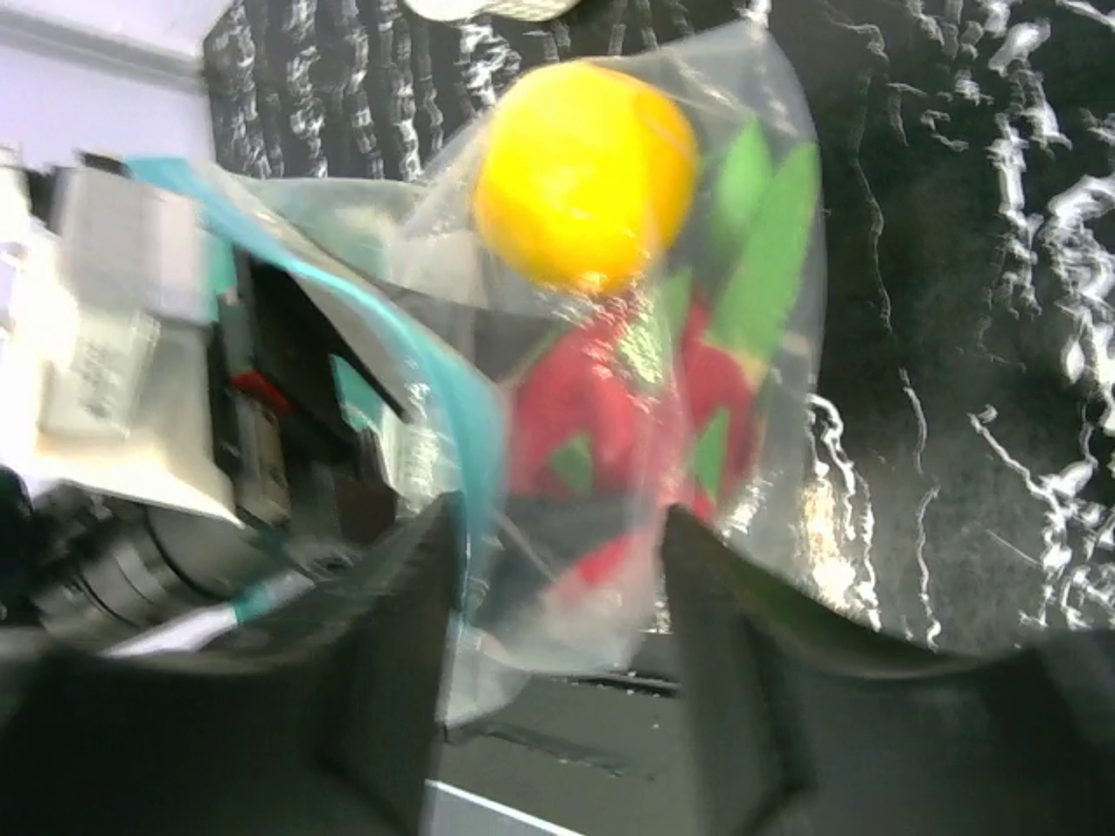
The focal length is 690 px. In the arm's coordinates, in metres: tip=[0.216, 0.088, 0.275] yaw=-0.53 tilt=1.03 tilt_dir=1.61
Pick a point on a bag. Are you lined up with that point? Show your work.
Bag: pixel (528, 305)
Where the gripper would land if lowered straight down: (913, 436)
Error right in the picture ≈ -0.070 m
Error up in the picture ≈ 0.055 m
Picture right, in the arm's axes = (cos(yaw), sin(yaw)) = (cos(-0.53), sin(-0.53)) = (0.863, -0.506)
Picture up, in the arm's axes = (-sin(yaw), cos(yaw)) = (0.506, 0.863)
Move = error right × picture right + error up × picture up = -0.070 × (0.863, -0.506) + 0.055 × (0.506, 0.863) = (-0.033, 0.083) m
Target = tip + move = (0.216, 0.088) + (-0.033, 0.083) = (0.183, 0.171) m
Length of the move = √((-0.033)² + 0.083²) = 0.089 m
Lined up (within 0.02 m)? 0.089 ≥ 0.02, so no
